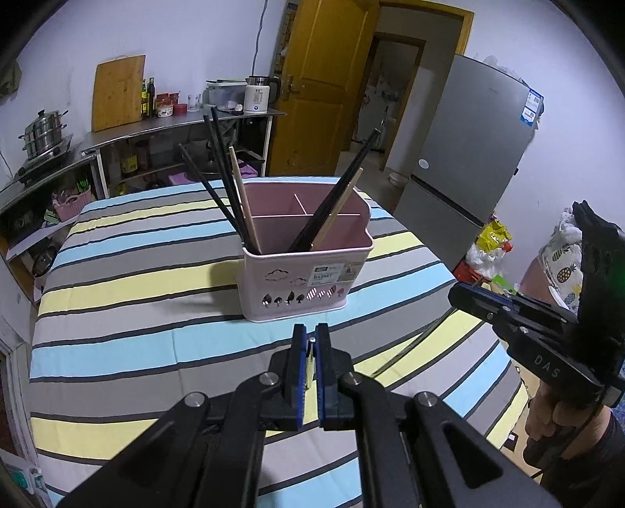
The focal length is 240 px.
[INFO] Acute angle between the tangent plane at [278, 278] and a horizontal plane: 90 deg
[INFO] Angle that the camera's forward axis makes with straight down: 49 deg
